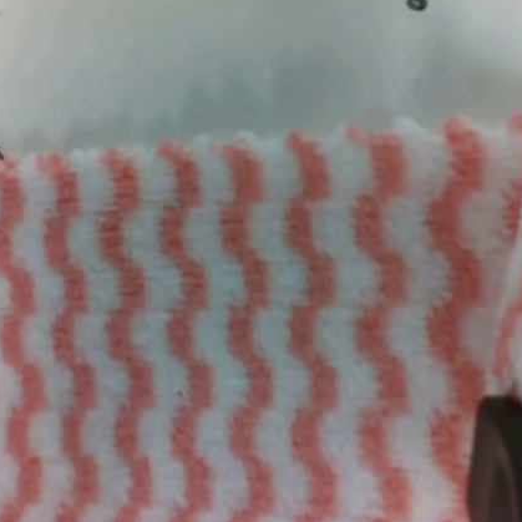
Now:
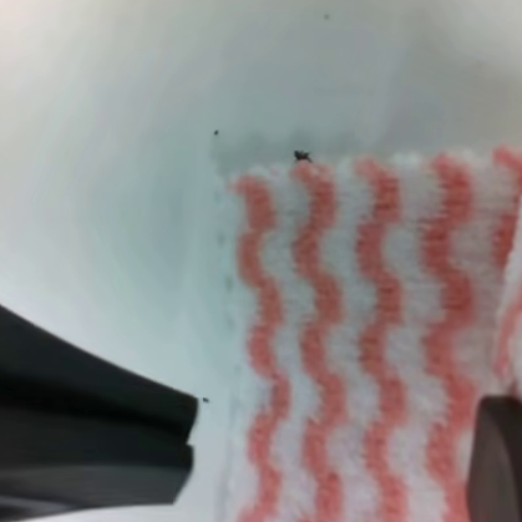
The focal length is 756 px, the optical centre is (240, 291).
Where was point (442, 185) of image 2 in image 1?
[117, 177]
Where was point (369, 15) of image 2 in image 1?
[55, 18]
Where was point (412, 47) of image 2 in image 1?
[97, 47]
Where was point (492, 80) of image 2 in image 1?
[170, 73]
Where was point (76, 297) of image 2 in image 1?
out of view
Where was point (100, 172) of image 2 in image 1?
out of view
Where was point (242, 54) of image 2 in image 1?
out of view
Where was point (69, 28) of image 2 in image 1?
out of view
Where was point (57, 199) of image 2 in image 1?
out of view
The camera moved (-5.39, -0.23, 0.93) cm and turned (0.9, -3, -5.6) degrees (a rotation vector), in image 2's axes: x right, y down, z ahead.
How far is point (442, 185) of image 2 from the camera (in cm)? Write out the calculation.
Match in image 1: (117, 177)
Lens distortion: small
With the camera's turn undone = (117, 177) rotated by (-0.9, 3, 5.6) degrees = (168, 180)
Shift in x = 168 - 442 = -274 px
Pixels from centre = 168 - 240 = -72 px
Depth = (focal length * move right - pixels from centre * move ahead) / shift = (756 * (-5.39) - (-72) * 0.93) / (-274) = (-4074.84 - (-66.96)) / (-274) = -4007.88 / (-274) = 14.6 cm
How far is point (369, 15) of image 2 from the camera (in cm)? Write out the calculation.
Match in image 1: (55, 18)
Lens distortion: small
With the camera's turn undone = (55, 18) rotated by (-0.9, 3, 5.6) degrees = (124, 20)
Shift in x = 124 - 369 = -245 px
Pixels from centre = 124 - 240 = -116 px
Depth = (focal length * move right - pixels from centre * move ahead) / shift = (756 * (-5.39) - (-116) * 0.93) / (-245) = (-4074.84 - (-107.88)) / (-245) = -3966.96 / (-245) = 16.2 cm
